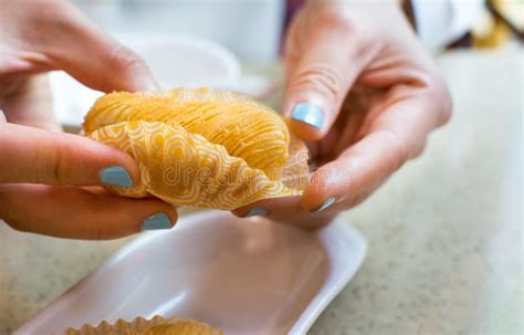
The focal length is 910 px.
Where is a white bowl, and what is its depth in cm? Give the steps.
Pixel: (164, 67)
Endpoints: (53, 96), (230, 52)
Size in pixels = √((230 - 53)² + (96 - 52)²) = 182 px
True size ≈ 11.5 cm
Distance from the camera = focal length · true size / size in pixels = 910 · 11.5 / 182 = 57.5 cm
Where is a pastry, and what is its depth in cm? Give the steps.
Pixel: (200, 146)
Endpoints: (85, 119), (306, 170)
Size in pixels = √((306 - 85)² + (170 - 119)²) = 227 px
True size ≈ 8.3 cm
Distance from the camera = focal length · true size / size in pixels = 910 · 8.3 / 227 = 33.3 cm
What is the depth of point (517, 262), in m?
0.408
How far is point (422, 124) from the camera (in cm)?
40.8
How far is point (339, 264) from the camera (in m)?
0.375
